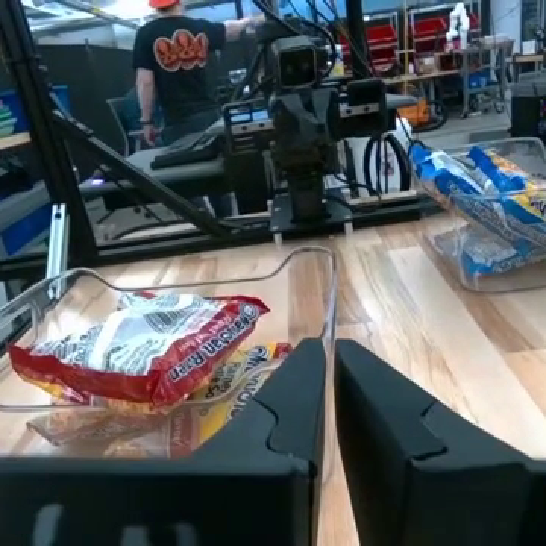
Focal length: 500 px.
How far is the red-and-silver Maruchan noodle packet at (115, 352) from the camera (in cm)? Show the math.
True size: about 12.0 cm
Endpoints: (9, 352), (229, 352)
Apparent size = 229 - 9 = 220 px
Distance = focal length * true size / apparent size = 500 * 12.0 / 220 = 27.3 cm
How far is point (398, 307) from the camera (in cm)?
49.5
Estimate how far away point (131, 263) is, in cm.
74.5
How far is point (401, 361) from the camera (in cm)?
40.7
